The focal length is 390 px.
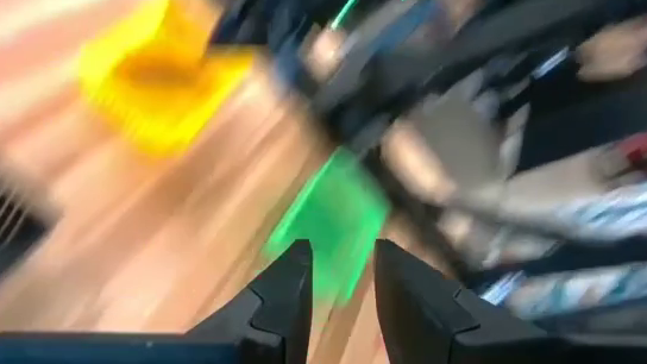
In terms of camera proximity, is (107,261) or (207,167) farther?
(207,167)

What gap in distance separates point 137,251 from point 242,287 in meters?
0.114

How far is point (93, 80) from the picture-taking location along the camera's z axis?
360 millimetres

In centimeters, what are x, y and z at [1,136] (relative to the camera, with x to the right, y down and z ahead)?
(-26.1, -3.7, 30.2)

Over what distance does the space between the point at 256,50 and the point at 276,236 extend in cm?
20.1

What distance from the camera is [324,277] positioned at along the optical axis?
44.3 cm

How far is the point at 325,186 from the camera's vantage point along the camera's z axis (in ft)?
1.609

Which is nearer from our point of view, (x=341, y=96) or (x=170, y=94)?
(x=170, y=94)

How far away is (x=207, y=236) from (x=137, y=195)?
80 mm

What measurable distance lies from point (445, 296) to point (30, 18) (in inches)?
17.23

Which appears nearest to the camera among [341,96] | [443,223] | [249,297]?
[249,297]

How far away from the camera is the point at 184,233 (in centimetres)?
38.3

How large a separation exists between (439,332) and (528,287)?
0.681 m

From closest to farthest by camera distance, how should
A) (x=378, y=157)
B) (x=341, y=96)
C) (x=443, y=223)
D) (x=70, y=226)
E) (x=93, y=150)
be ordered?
(x=70, y=226)
(x=93, y=150)
(x=341, y=96)
(x=378, y=157)
(x=443, y=223)

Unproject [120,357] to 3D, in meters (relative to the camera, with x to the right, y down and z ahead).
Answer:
(-0.018, 0.016, 0.033)

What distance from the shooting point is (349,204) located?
511 millimetres

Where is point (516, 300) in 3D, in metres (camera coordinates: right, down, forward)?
(0.328, 0.201, 0.655)

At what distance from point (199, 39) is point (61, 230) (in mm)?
251

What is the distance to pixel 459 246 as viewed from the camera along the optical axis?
2.373 feet

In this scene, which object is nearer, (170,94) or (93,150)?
(93,150)

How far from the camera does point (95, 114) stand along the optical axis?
14.18 inches

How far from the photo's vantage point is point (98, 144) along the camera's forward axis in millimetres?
352

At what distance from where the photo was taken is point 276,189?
19.07 inches
